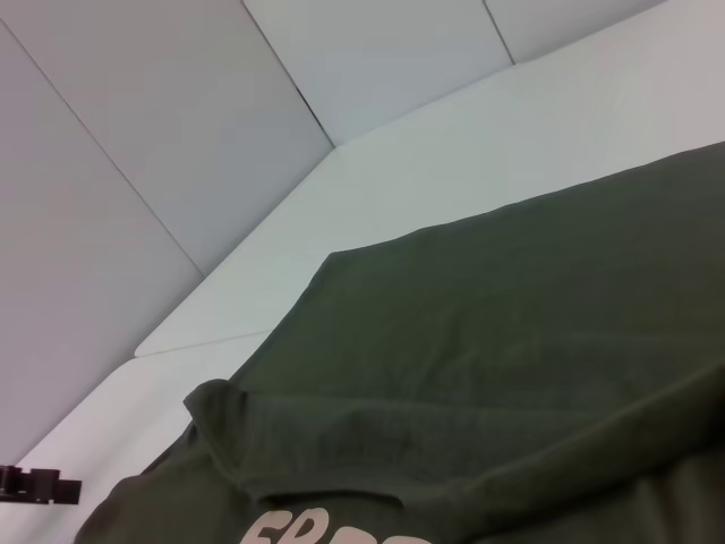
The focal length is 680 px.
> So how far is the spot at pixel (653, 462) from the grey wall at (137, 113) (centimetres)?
About 98.4 centimetres.
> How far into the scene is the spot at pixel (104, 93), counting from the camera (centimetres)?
About 104.5 centimetres.
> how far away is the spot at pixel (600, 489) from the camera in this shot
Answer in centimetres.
About 29.4 centimetres.
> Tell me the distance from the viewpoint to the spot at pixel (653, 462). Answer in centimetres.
About 28.5 centimetres.
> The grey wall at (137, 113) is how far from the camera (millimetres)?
About 1080 millimetres.
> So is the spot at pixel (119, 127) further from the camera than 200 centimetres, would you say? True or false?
False.
